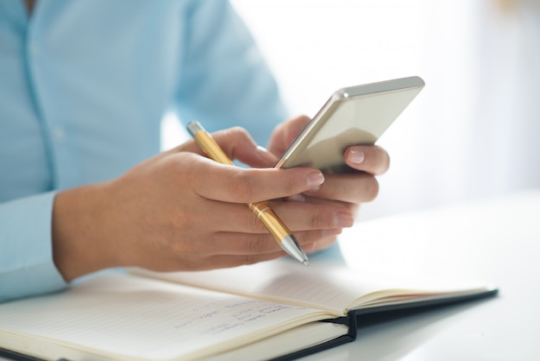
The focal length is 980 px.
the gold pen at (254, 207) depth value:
58.1 centimeters.
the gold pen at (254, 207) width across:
0.9 centimeters.
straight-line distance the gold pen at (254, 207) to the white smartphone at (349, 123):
7.5 centimeters.
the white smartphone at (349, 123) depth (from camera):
56.8 centimeters.
